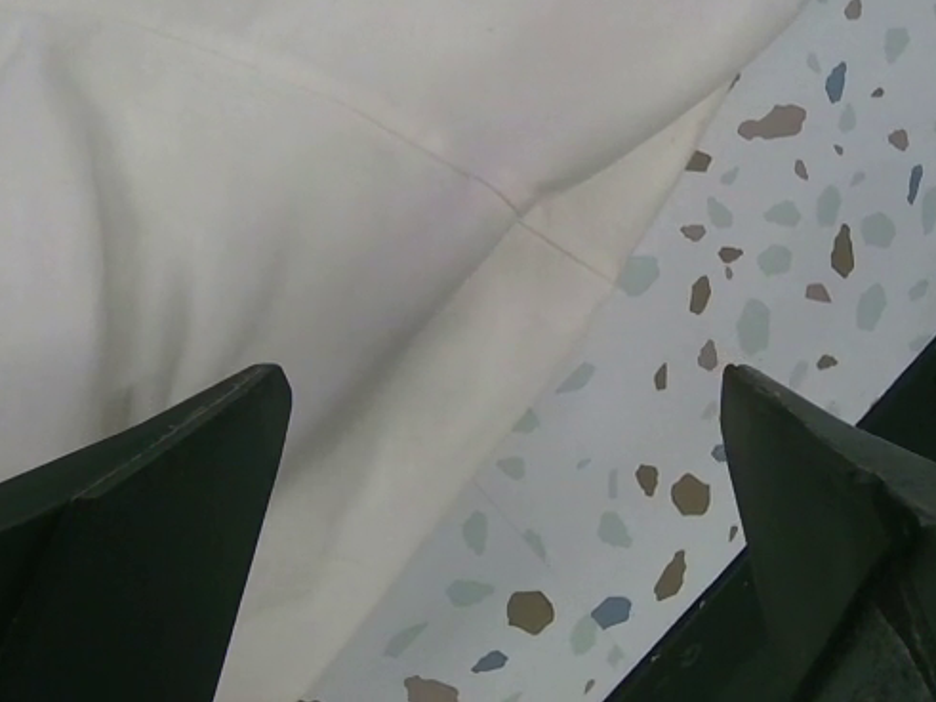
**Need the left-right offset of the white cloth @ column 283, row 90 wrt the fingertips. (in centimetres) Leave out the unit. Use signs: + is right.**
-6.3

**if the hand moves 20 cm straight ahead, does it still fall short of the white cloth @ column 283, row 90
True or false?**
False

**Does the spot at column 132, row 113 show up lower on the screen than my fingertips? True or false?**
False

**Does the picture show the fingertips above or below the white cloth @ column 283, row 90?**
Below

